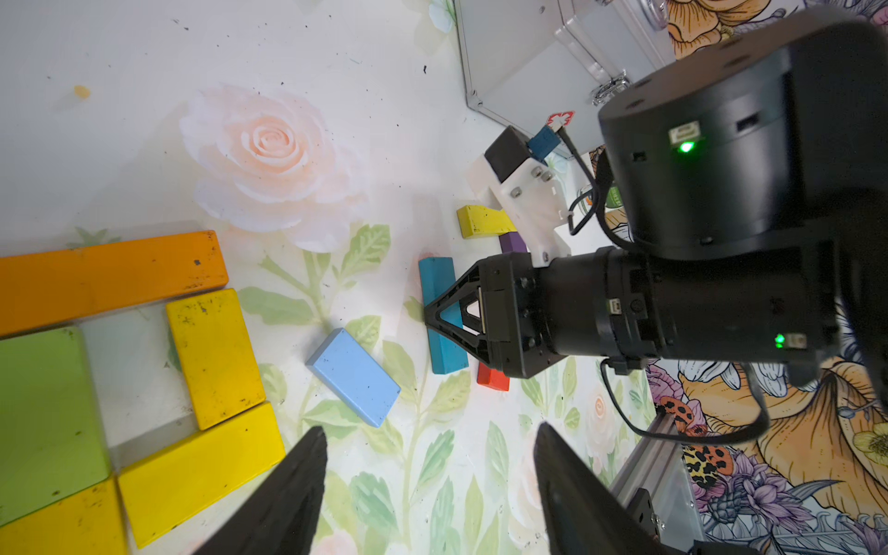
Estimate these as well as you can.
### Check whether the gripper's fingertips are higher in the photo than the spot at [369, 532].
Yes.

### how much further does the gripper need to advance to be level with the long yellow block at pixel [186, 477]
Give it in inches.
1 in.

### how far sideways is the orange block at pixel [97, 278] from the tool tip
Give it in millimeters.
147 mm left.

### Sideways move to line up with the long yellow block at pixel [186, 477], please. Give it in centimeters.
11 cm left.

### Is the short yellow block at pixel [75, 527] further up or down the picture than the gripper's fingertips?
Down.

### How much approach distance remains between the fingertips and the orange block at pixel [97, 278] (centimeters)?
6 cm.

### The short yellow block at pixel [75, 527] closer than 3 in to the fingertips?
No.

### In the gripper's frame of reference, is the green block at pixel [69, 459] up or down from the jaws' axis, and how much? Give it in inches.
1 in down.

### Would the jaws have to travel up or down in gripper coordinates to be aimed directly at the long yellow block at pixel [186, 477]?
Down.

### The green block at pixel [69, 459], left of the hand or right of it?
Left.

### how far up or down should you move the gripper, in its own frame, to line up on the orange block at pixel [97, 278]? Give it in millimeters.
23 mm up.

